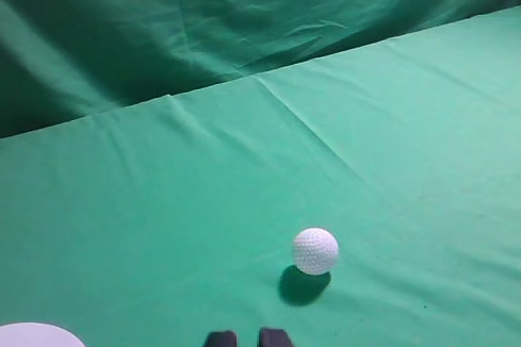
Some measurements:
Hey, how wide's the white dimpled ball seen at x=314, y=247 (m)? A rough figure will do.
That'd be about 0.04 m.
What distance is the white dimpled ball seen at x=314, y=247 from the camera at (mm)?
The depth is 430 mm.
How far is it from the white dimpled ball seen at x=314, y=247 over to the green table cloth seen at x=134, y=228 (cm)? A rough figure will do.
Around 19 cm, point to point.
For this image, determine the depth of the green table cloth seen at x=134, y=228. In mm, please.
About 526 mm from the camera.
